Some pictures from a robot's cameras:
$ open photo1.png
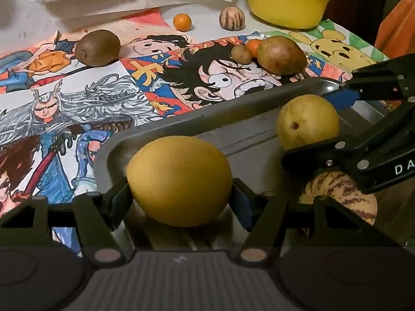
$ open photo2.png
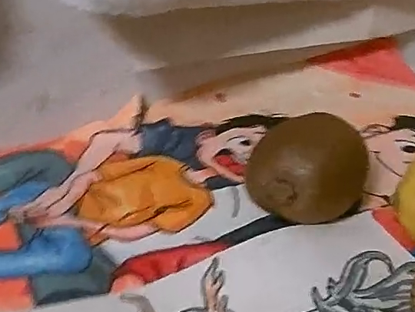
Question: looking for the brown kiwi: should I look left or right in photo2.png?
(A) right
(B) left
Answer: A

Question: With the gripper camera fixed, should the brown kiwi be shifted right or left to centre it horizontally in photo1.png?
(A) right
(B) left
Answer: A

